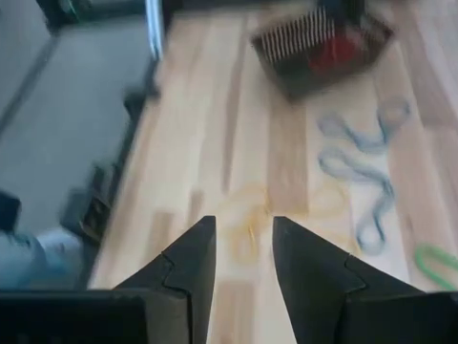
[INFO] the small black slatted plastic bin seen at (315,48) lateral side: right
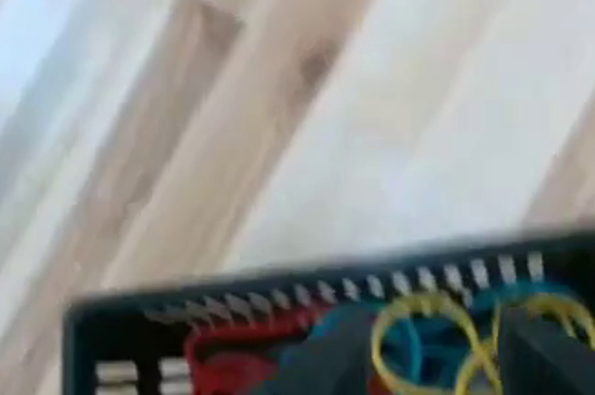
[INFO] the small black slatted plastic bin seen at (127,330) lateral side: left
